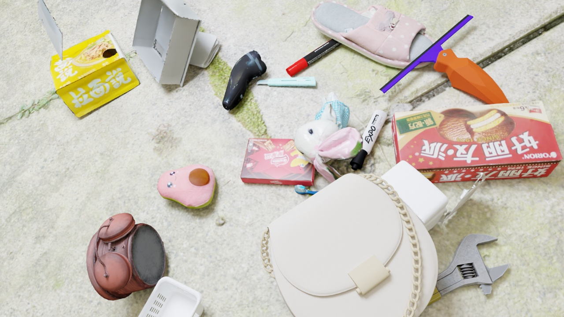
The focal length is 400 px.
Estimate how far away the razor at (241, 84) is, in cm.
83.9
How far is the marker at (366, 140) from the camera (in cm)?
72.8
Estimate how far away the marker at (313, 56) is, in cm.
85.6
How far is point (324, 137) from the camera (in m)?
0.65
